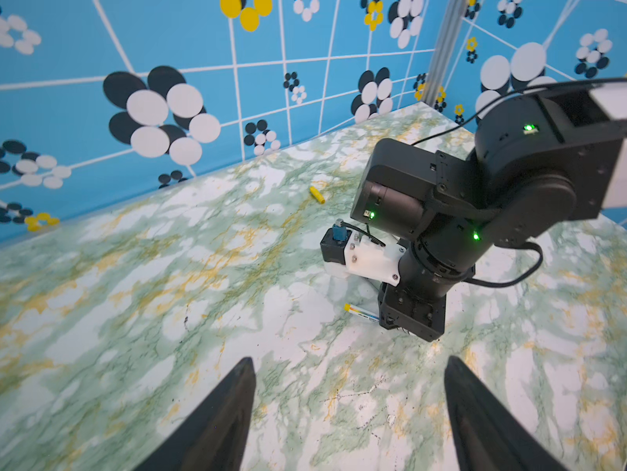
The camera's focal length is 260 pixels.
- distance the surface at [437, 206] to the little yellow cap at [317, 194]: 0.345 m
- lens-to-little yellow cap at [317, 194] distance: 0.515 m
- the surface at [572, 154] rearward offset from the surface at [501, 450]: 0.063 m
- depth of the surface at [46, 431]: 0.326 m
- direct distance the surface at [129, 348]–the surface at [501, 450]: 0.418 m
